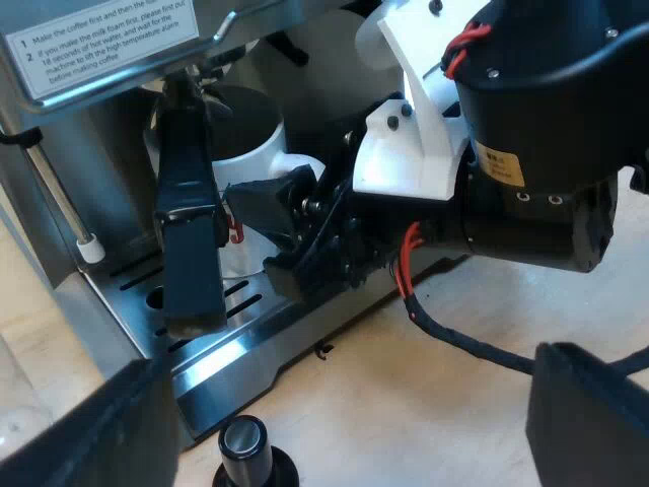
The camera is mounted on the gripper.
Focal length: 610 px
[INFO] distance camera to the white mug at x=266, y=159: 339 millimeters
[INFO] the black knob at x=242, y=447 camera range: 303 millimeters
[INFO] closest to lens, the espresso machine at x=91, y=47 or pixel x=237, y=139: The espresso machine at x=91, y=47
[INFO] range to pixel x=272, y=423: 388 millimeters
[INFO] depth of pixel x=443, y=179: 243 millimeters
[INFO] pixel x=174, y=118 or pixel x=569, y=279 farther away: Pixel x=569, y=279
